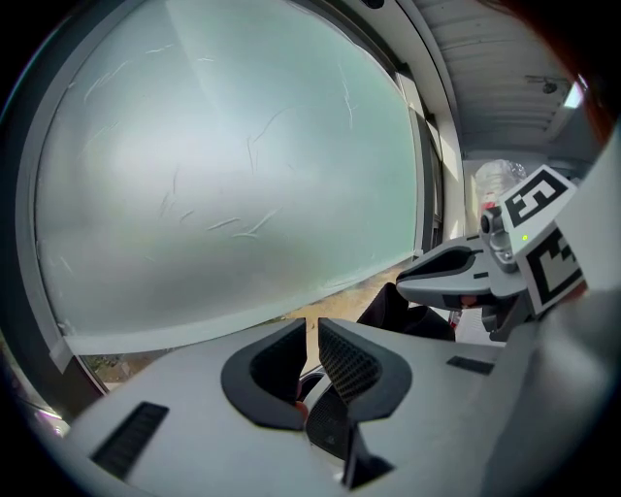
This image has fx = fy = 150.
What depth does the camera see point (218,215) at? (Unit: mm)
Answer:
232 mm
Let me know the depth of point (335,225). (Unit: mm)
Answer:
411 mm
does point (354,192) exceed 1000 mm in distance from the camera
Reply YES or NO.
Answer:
NO
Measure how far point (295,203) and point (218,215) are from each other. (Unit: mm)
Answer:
163 mm
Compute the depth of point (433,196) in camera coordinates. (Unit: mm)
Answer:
830 mm
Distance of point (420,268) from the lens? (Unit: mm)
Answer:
157 mm
